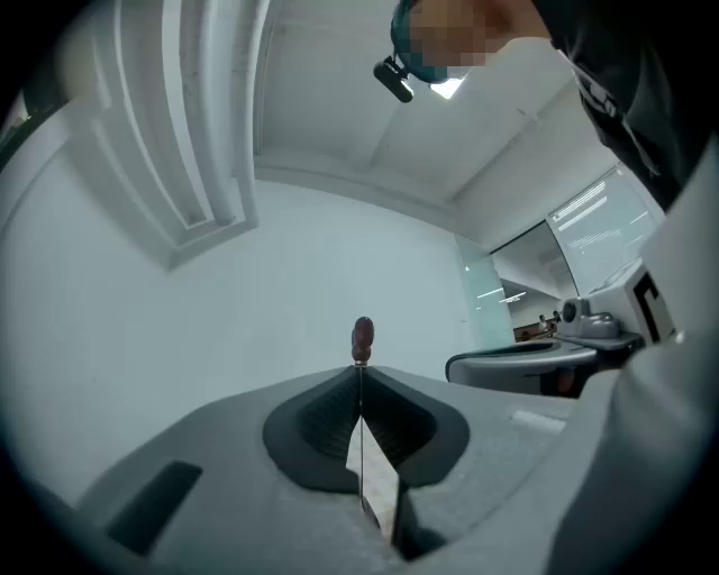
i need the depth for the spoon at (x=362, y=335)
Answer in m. 0.11m.
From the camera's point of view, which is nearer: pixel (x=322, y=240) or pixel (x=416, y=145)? Pixel (x=322, y=240).
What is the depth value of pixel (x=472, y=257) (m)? 1.88m.
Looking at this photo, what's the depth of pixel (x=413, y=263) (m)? 1.48m.
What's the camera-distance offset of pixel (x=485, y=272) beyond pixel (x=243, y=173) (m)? 1.17m.
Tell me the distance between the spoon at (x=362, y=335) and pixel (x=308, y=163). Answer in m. 2.26m.
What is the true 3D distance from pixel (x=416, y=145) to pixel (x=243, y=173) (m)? 2.18m.
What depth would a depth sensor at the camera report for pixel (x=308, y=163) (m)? 1.69m.
